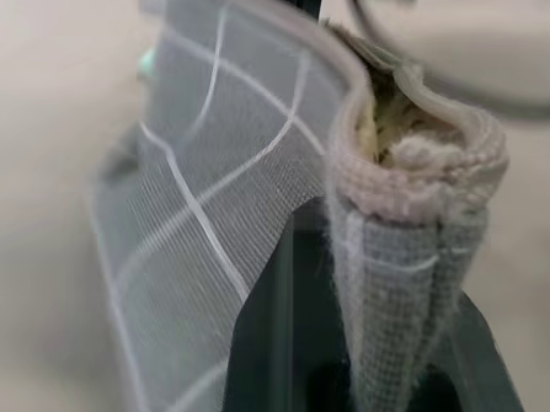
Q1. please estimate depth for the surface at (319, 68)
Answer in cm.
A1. 10.3

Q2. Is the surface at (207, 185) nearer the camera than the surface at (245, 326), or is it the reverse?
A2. surface at (245, 326)

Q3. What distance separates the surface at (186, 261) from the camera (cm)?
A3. 12.3

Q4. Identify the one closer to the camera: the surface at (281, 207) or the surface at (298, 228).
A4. surface at (298, 228)

